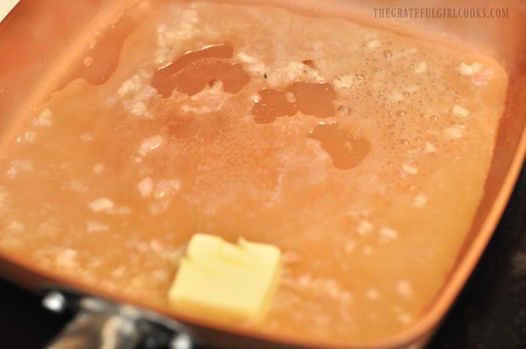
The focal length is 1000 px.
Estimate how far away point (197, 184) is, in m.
0.351
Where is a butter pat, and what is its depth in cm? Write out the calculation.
Location: (226, 279)
Edges: (172, 285), (279, 272)
Apparent size = √((279 - 172)² + (285 - 272)²) = 108 px
Real size ≈ 3.3 cm
Depth = focal length × real size / apparent size = 1000 × 3.3 / 108 = 30.6 cm
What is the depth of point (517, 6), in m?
0.381
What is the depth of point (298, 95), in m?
0.378
